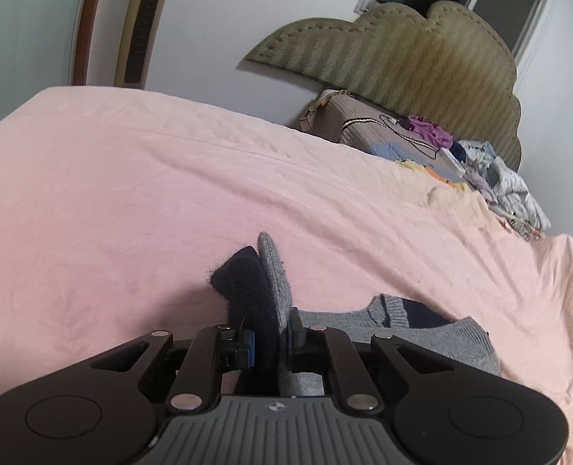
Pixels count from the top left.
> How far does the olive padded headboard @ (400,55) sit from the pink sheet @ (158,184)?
142.0 centimetres or so.
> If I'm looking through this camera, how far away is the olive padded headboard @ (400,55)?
I'd estimate 122.4 centimetres.
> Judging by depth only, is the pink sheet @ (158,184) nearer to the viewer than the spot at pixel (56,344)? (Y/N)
N
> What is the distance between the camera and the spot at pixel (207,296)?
24.7 centimetres.
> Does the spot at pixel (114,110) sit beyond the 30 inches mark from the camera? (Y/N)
N
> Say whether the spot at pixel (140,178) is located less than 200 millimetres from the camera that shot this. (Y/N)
N
